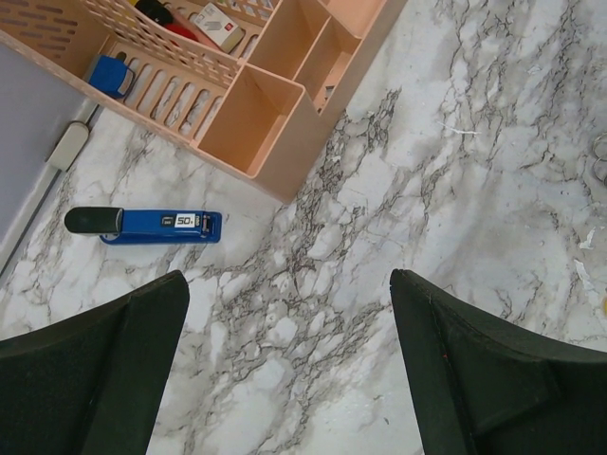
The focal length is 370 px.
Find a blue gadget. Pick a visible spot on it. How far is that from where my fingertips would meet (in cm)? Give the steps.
Where the fingertips would meet: pixel (288, 278), depth: about 14.9 cm
Blue gadget: pixel (119, 227), depth: about 36.1 cm
Ahead = object depth - fingertip depth = 36.1 - 14.9 = 21.2 cm
Right of the fingertips: about -17.6 cm
Down from the fingertips: about -2.4 cm
Straight-line distance = sqrt(ahead^2 + right^2 + down^2) = sqrt(21.2^2 + (-17.6)^2 + (-2.4)^2) = 27.7 cm
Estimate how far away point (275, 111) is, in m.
0.377
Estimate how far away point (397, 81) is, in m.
0.361
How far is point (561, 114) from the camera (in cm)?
31.6
